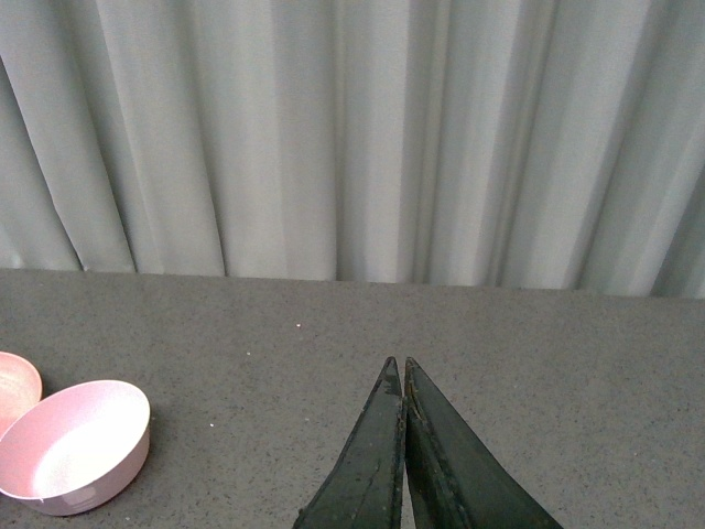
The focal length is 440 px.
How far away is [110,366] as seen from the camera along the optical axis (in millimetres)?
514

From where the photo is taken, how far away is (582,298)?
25.39 inches

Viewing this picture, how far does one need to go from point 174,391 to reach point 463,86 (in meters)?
0.507

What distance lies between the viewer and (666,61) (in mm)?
531

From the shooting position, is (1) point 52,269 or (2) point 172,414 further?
(1) point 52,269

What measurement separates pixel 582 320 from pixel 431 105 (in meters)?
0.357

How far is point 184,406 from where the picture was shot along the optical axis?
18.23 inches

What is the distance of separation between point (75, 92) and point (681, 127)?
75.9cm

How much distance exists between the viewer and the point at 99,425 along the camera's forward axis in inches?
16.57

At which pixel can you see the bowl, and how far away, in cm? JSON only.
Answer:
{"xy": [77, 444], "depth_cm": 40.9}

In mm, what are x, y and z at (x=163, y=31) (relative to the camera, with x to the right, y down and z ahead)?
(-216, -271, 494)

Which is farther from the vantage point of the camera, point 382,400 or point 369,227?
point 369,227

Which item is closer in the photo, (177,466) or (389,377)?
(389,377)

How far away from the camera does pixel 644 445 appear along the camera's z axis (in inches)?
16.77

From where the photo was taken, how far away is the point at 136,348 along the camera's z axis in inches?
21.26

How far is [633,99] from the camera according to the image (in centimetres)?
54.8

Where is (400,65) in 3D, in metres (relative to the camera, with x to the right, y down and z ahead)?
(0.056, -0.242, 0.517)

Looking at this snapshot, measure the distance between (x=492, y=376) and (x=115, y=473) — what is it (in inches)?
15.23
